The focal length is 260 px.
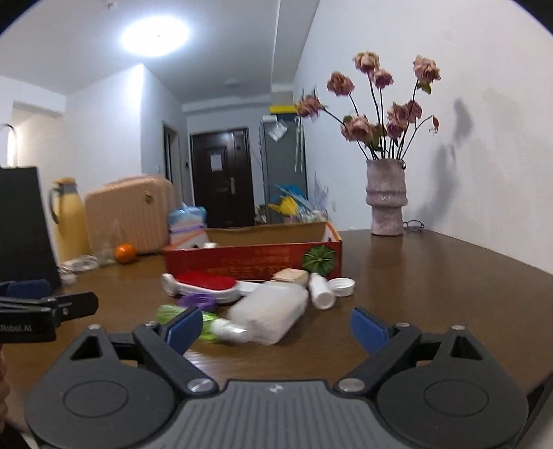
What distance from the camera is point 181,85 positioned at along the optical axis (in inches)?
128.67

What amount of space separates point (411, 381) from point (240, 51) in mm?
3569

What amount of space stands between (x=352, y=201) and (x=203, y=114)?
13.813ft

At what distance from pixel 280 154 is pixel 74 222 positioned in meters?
2.83

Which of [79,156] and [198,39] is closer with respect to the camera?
[198,39]

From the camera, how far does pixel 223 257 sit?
45.2cm

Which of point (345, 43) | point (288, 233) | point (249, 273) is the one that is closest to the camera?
point (249, 273)

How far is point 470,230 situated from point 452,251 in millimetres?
156

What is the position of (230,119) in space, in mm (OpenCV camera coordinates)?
(-964, -2577, 4582)

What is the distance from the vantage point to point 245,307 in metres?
0.30

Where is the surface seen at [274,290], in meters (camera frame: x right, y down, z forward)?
(-0.005, 0.051, 0.322)

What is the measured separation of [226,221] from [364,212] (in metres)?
3.91

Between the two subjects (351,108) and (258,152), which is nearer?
(351,108)

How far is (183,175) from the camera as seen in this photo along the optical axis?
434.9cm

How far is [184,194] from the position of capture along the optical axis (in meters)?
4.43

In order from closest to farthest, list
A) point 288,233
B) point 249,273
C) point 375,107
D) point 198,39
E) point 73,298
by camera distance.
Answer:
point 73,298
point 249,273
point 288,233
point 375,107
point 198,39

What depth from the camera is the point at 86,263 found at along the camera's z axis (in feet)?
2.10

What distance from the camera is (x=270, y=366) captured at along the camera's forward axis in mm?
238

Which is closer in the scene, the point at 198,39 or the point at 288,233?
the point at 288,233

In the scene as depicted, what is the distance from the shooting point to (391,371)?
64mm

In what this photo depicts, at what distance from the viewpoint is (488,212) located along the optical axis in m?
0.52

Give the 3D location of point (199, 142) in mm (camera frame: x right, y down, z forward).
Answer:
(-1583, -2130, 4654)

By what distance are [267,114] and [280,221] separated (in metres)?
2.64
